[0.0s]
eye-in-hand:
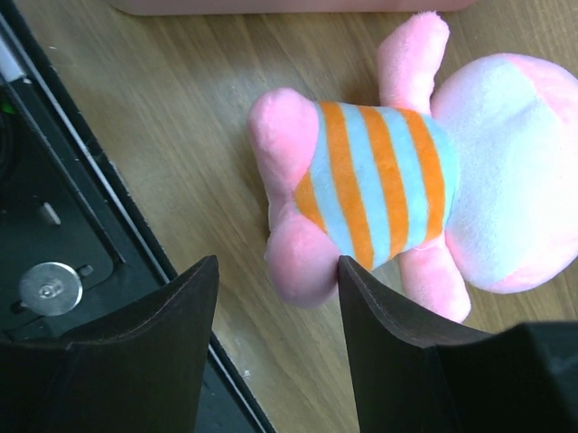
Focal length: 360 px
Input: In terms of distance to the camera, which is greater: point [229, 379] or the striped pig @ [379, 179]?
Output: point [229, 379]
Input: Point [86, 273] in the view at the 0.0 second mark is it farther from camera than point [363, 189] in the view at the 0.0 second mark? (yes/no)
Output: Yes.
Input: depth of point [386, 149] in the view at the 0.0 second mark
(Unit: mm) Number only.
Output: 151
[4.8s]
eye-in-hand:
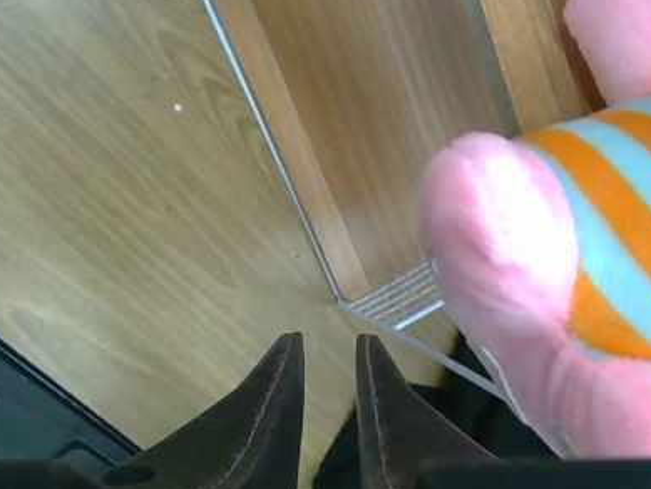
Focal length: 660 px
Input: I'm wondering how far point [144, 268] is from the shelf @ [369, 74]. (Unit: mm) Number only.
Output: 184
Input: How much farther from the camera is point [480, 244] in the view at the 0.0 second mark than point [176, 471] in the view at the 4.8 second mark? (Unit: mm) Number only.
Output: 82
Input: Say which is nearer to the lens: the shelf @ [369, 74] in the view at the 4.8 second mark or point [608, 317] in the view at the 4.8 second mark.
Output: point [608, 317] in the view at the 4.8 second mark
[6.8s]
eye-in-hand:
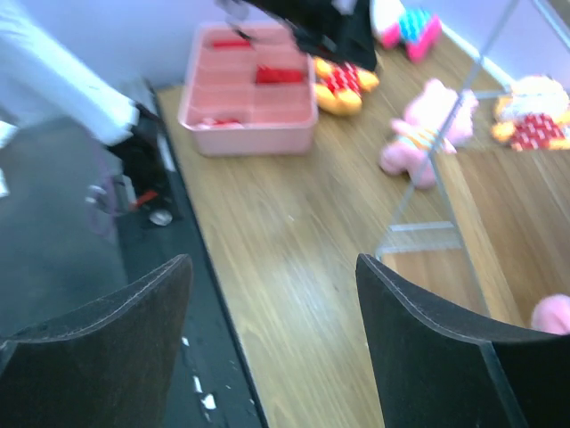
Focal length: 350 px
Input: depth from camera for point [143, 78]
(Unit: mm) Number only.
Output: 783
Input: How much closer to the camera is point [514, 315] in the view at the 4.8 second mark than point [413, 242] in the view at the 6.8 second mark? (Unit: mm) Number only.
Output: 433
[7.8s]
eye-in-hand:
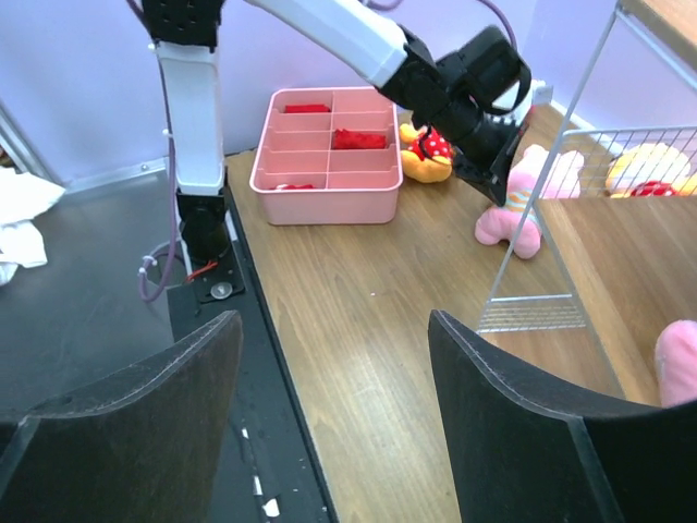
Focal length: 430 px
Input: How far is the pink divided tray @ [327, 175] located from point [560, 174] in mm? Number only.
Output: 363
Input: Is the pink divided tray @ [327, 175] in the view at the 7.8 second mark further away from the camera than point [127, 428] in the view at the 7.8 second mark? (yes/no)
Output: Yes.
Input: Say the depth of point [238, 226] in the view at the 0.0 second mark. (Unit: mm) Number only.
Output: 208
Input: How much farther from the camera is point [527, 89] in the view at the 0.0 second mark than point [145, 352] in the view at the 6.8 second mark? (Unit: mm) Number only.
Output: 44
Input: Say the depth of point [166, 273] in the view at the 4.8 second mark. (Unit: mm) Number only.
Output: 404
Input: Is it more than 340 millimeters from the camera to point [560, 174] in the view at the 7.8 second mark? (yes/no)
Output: Yes.
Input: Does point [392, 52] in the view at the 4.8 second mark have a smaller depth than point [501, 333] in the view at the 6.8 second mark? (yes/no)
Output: No.
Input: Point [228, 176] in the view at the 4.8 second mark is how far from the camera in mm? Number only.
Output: 410
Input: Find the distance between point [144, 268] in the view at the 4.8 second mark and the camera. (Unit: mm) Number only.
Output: 399
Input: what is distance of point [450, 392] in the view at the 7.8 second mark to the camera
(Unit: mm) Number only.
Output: 115
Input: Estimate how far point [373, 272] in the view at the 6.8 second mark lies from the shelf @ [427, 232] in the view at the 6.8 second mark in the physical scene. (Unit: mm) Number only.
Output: 500
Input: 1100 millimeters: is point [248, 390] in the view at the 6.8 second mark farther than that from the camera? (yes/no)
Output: No.
